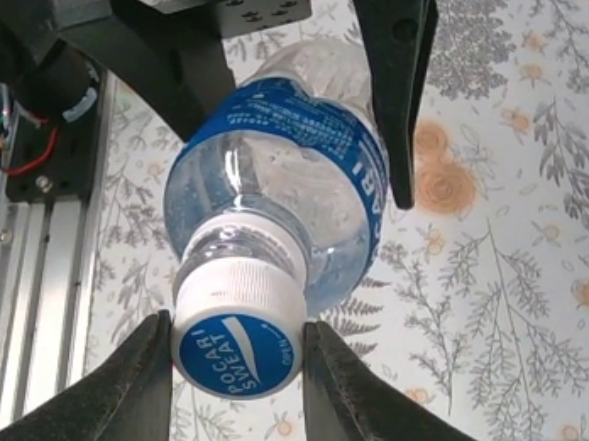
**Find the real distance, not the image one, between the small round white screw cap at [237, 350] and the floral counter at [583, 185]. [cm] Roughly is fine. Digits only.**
41

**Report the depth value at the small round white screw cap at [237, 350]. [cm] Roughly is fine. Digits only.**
12

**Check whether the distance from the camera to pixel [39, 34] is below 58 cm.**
Yes

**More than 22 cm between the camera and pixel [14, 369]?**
Yes

